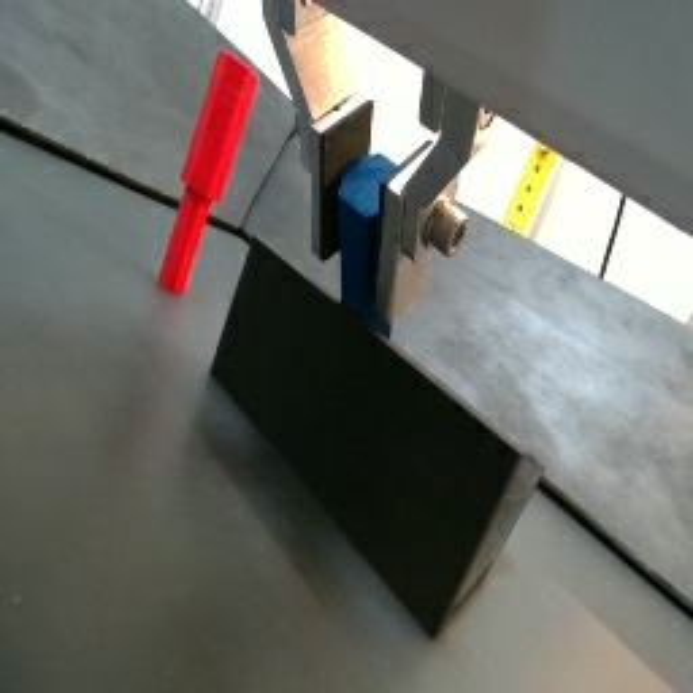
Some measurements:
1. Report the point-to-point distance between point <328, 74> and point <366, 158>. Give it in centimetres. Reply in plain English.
The vector from point <328, 74> to point <366, 158> has a length of 2.4 centimetres.
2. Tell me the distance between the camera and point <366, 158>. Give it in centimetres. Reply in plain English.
Measured from the camera, point <366, 158> is 14.0 centimetres away.
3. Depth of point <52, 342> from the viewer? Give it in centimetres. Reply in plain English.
Point <52, 342> is at a depth of 14.0 centimetres.
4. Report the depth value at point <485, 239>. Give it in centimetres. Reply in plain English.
The image puts point <485, 239> at a depth of 46.2 centimetres.
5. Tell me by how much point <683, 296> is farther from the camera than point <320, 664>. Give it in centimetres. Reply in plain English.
The difference in camera distance, point <683, 296> minus point <320, 664>, is 42.1 centimetres.
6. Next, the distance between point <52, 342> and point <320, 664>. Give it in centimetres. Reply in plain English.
Between point <52, 342> and point <320, 664>, the distance is 11.5 centimetres.
